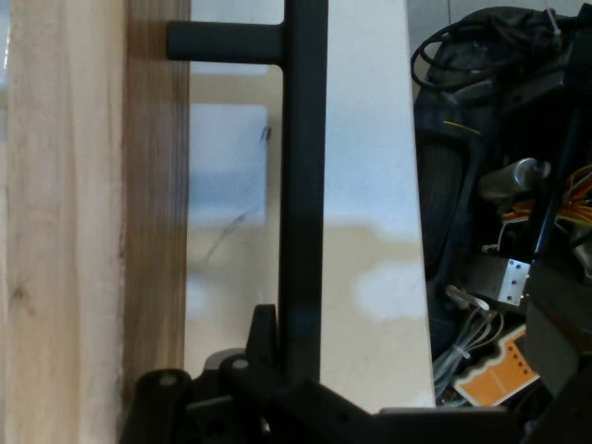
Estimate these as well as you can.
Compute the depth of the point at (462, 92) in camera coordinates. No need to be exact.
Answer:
66 centimetres
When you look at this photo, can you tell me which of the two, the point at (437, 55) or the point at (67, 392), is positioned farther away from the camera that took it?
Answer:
the point at (437, 55)
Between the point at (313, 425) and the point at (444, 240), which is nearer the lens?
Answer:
the point at (313, 425)
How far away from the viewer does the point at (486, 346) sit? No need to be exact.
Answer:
60 centimetres
